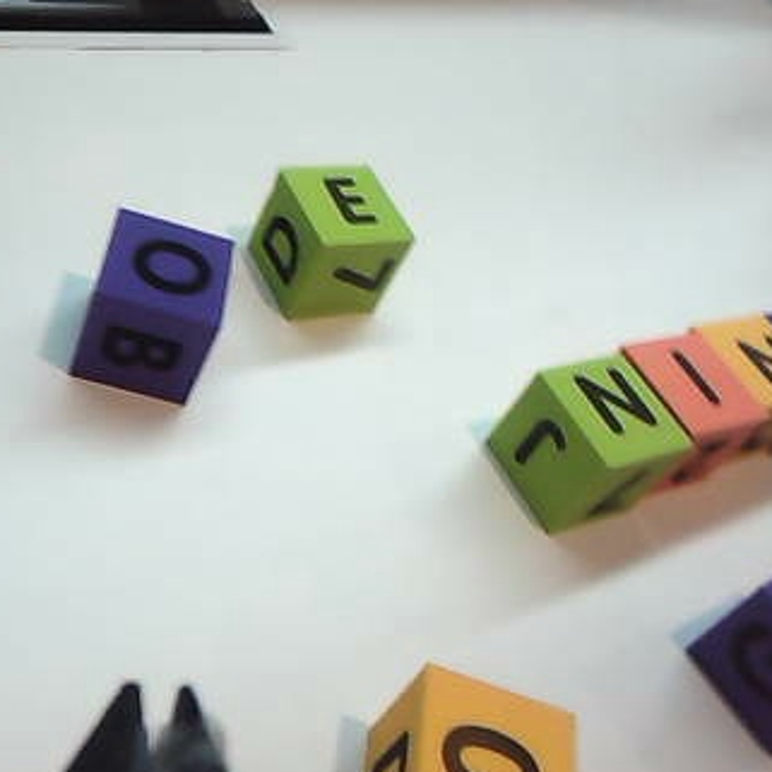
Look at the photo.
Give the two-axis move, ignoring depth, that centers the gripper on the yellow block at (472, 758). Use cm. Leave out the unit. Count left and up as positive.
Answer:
-7.0, -19.7
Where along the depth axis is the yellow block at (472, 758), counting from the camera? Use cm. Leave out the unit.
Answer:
32.2
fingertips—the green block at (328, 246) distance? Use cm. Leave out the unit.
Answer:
38.4
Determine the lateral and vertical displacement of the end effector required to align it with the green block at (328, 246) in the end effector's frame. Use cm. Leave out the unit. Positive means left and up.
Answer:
-3.5, -13.3
